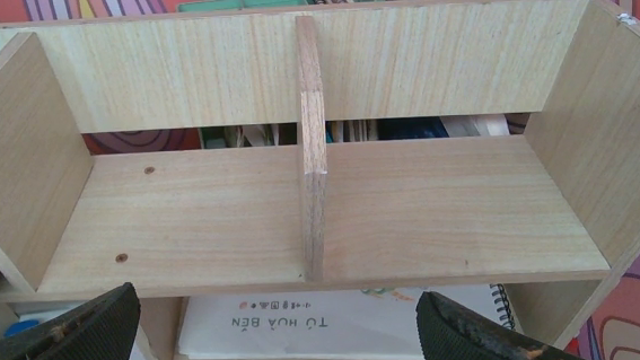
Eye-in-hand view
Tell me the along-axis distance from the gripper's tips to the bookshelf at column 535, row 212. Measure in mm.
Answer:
About 137 mm
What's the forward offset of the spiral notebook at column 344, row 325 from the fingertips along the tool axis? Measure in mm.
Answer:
About 113 mm
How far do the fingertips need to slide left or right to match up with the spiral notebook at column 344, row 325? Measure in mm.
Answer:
55 mm to the right
